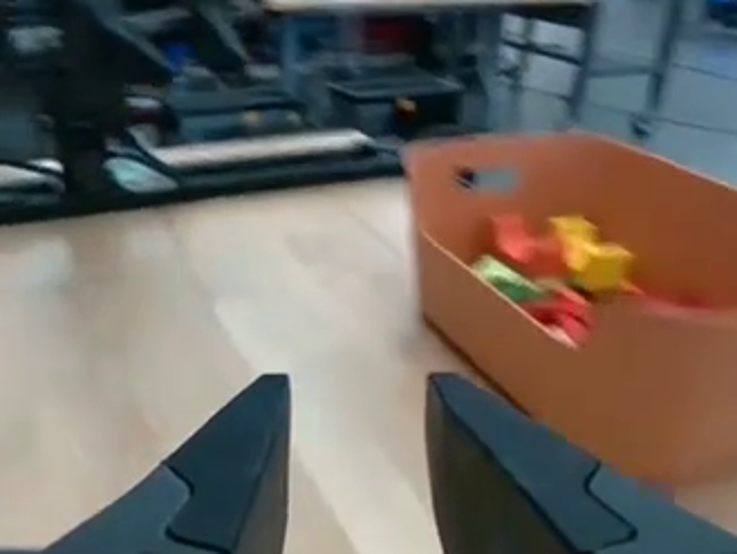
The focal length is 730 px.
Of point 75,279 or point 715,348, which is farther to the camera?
point 75,279

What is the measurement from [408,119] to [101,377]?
7.752ft

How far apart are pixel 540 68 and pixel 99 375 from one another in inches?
167.73

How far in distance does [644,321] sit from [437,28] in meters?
4.296

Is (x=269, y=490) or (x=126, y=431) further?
(x=126, y=431)

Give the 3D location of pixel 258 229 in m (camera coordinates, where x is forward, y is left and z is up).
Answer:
(0.700, 0.108, 0.046)

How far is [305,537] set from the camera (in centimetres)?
36.3

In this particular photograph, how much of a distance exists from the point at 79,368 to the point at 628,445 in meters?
0.340

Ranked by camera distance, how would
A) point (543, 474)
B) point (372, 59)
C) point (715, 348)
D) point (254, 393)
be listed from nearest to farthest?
1. point (543, 474)
2. point (254, 393)
3. point (715, 348)
4. point (372, 59)

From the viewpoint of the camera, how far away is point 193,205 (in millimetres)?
750

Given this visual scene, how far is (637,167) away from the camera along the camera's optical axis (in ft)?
1.880

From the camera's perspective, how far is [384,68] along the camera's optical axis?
3.982 m

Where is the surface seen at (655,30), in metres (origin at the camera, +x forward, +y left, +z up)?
(4.734, -1.767, 1.537)

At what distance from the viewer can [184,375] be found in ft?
1.567

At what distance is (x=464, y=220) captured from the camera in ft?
1.931

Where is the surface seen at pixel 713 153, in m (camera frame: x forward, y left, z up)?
(3.772, -1.680, 0.607)

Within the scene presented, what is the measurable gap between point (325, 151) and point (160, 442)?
1.728ft

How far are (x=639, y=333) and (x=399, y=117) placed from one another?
2.421 m

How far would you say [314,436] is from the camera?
1.427ft

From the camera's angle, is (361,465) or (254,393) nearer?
(254,393)

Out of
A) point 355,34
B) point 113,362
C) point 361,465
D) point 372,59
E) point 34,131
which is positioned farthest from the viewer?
point 372,59

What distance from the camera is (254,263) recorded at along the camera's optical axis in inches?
24.95

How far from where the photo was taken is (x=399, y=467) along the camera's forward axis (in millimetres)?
416
